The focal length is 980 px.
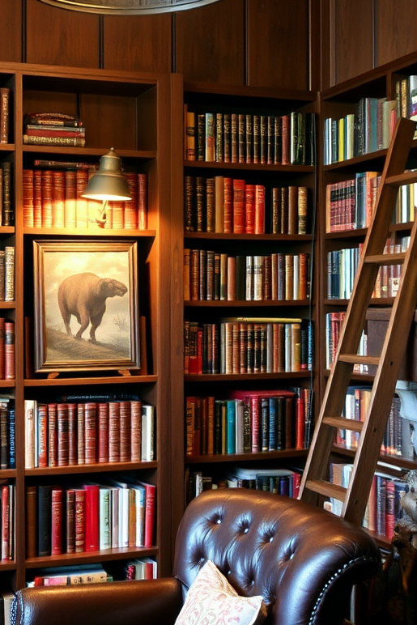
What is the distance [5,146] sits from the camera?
3772mm

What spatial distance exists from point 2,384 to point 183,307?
807 mm

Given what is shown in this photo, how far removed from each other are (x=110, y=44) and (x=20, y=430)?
167cm

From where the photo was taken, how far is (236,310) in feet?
14.8

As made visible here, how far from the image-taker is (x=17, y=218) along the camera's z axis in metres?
3.80

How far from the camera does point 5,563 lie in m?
3.82

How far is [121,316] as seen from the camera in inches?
158

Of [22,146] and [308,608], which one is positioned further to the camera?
[22,146]

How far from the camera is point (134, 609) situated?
3.02 m

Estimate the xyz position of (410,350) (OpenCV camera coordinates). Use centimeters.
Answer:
(66, 13, 332)

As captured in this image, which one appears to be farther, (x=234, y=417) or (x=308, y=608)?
(x=234, y=417)

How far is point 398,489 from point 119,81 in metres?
1.95

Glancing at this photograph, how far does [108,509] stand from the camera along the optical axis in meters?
4.02

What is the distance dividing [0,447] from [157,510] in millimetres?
702

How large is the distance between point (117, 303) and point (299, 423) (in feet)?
3.34

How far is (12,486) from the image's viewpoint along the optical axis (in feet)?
12.6

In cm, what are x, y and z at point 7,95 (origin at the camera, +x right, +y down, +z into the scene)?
(-80, -86, 383)

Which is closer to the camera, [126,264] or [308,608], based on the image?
[308,608]

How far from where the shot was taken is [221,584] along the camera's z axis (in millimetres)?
2859

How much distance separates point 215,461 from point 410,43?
1.88 metres

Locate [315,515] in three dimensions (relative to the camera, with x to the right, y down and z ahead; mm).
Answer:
(294, 563, 2792)
